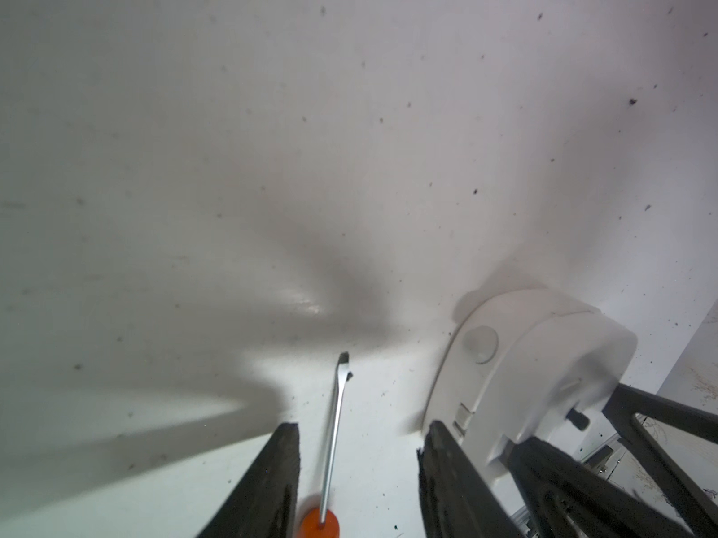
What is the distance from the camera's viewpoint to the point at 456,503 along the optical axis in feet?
0.21

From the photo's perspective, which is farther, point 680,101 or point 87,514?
point 680,101

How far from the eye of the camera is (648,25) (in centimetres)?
10.8

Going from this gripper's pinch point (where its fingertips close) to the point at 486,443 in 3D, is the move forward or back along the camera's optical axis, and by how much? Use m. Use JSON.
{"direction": "forward", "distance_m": 0.020}

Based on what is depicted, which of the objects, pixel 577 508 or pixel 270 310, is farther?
pixel 577 508

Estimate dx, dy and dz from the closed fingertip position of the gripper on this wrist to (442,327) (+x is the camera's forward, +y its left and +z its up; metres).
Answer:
(0.026, -0.032, 0.028)

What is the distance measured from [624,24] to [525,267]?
0.09 metres

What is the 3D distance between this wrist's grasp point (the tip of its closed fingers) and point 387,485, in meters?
0.08

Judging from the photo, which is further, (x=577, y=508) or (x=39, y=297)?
(x=577, y=508)

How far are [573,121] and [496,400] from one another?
10.0cm

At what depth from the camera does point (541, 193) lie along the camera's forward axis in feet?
0.38

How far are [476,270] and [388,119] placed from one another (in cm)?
6.7

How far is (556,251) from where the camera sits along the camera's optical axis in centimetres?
14.0

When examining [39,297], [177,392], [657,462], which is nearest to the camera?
[39,297]

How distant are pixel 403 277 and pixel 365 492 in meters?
0.11

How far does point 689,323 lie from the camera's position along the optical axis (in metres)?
0.42

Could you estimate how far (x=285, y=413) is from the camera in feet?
0.33

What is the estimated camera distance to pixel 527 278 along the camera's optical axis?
0.449ft

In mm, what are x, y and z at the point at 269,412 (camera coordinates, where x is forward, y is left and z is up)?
(96, 28, -42)

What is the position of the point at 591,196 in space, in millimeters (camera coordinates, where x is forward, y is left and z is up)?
(136, -106, 31)

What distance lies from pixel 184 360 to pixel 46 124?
5.1 cm

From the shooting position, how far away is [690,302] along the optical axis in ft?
1.23

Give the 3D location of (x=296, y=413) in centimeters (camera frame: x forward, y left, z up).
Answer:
(10.2, 2.1, -4.5)

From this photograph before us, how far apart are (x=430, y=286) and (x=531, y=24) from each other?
7.6 centimetres

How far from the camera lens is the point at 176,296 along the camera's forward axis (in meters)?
0.07

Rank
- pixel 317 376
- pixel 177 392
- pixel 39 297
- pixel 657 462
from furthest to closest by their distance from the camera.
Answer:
1. pixel 657 462
2. pixel 317 376
3. pixel 177 392
4. pixel 39 297

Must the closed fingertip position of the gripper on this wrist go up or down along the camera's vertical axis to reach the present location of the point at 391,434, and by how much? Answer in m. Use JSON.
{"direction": "down", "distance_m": 0.021}
